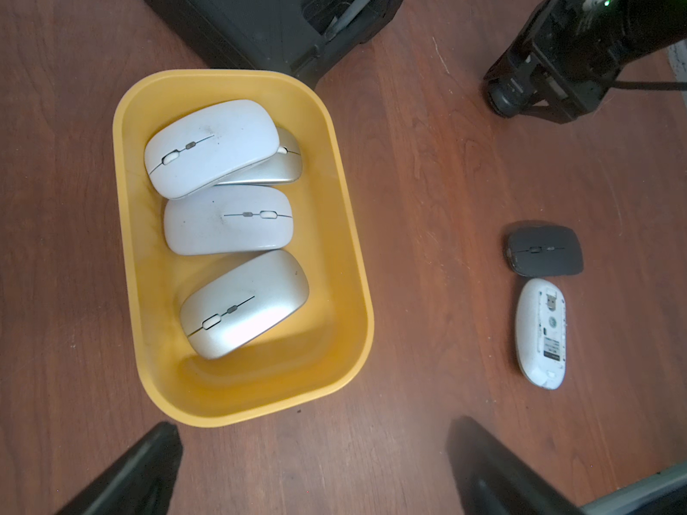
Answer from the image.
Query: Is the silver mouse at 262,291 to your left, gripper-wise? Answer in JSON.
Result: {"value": true}
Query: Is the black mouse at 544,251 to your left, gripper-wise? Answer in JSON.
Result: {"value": false}
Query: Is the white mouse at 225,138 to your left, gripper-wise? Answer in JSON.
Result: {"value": true}
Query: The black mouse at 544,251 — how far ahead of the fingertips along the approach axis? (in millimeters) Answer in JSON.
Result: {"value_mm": 254}
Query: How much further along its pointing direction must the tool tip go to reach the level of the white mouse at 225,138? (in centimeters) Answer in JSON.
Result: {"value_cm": 19}
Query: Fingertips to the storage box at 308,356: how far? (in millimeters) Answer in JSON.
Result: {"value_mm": 177}
